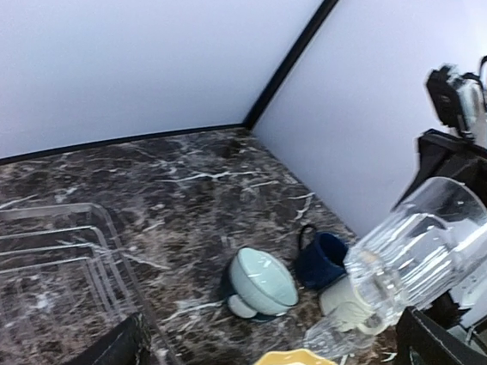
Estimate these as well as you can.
Question: Would the horizontal pixel coordinate of the centre be smaller than that of the dark navy mug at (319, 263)? Format: JSON
Answer: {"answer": "yes"}

Question: Were the photo reflected across its horizontal midline, where would the dark navy mug end up, left or right? Format: JSON
Answer: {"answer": "right"}

